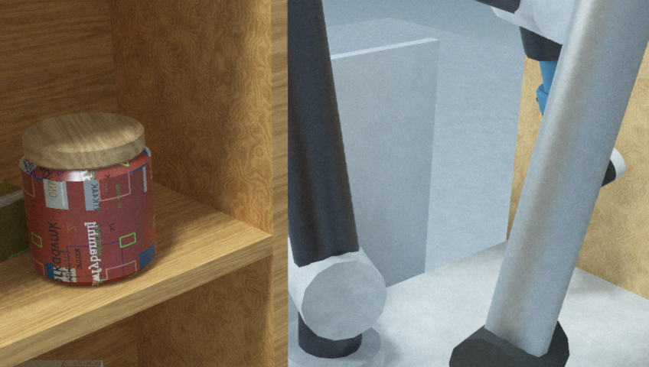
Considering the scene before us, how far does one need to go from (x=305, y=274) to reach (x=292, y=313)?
49.4cm

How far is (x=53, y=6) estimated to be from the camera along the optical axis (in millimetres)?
690

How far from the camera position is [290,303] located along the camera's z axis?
56.59 inches

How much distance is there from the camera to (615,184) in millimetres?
1228

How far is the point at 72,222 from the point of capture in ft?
1.817

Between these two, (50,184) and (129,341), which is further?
(129,341)

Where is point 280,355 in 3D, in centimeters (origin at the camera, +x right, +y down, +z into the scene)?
(-3.6, 14.0, 70.0)

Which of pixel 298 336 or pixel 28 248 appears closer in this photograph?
pixel 28 248

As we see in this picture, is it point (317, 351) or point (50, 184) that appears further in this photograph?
point (317, 351)

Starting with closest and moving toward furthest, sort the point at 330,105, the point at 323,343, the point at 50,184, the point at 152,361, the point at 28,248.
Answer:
the point at 50,184
the point at 28,248
the point at 152,361
the point at 330,105
the point at 323,343

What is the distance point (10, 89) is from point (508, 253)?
0.437m

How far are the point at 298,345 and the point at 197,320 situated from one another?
30.4 centimetres

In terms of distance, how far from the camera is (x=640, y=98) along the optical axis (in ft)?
3.823

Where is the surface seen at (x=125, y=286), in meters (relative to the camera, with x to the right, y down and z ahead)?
(-0.133, 0.069, 0.578)

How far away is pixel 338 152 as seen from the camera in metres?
0.933

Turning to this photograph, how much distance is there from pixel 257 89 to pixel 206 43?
0.203 ft

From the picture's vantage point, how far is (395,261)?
1571 mm

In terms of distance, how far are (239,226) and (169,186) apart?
0.100m

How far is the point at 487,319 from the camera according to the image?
797 mm

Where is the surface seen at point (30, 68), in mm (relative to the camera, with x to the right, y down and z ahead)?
(-234, -92, 690)

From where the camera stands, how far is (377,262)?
154.2cm

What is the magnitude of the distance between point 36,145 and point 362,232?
3.230 ft

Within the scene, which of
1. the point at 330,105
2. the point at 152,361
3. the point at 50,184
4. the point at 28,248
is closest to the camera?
the point at 50,184
